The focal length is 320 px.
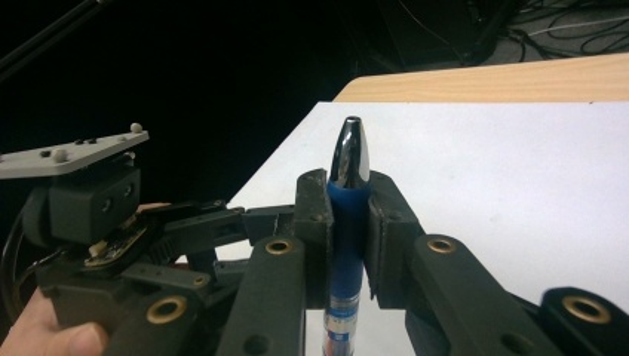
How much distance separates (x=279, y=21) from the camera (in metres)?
1.29

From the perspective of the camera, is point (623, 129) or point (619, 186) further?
point (623, 129)

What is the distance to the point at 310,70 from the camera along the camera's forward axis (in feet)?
4.67

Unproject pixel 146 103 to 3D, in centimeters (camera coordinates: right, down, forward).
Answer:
(-51.5, -22.7, 98.4)

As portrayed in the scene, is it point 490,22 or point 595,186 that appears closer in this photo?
point 595,186

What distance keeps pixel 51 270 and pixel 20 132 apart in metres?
0.91

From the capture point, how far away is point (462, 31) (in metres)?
1.37

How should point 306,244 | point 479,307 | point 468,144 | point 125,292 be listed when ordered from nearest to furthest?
1. point 479,307
2. point 306,244
3. point 125,292
4. point 468,144

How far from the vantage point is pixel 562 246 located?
22.2cm

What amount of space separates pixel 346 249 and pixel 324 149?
385mm

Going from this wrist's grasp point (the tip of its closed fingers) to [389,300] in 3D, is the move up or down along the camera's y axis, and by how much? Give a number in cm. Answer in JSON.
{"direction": "down", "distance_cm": 2.4}

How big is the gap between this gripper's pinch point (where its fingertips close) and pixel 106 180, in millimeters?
128

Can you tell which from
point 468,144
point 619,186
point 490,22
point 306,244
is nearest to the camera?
point 306,244

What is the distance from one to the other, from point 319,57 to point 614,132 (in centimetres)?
132.0

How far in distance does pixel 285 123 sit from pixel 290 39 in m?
0.35

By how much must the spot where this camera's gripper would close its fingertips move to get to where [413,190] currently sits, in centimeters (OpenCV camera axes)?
(9.3, 0.7, 21.8)

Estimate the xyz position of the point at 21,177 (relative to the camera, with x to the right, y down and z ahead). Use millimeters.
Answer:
(-133, 0, 145)

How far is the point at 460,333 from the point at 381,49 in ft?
5.24

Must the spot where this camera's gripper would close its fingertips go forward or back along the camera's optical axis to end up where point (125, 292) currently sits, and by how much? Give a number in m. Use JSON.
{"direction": "forward", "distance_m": 0.027}

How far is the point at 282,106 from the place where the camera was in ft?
4.41

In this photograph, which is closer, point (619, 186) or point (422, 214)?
point (619, 186)

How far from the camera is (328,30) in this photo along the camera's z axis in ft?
4.64

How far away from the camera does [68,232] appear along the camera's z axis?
151mm

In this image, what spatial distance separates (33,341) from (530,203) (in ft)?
1.05

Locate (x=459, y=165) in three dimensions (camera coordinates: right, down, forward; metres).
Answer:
(0.144, -0.012, 0.320)

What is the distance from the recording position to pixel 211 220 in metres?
0.19

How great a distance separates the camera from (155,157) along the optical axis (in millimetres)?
1023
